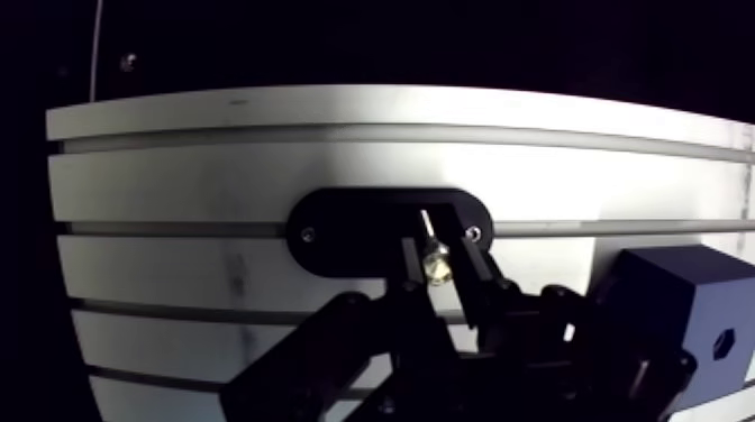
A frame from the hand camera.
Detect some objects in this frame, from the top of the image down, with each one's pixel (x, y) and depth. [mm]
- black oval plate: [354, 232], 208 mm
- gray box: [698, 299], 156 mm

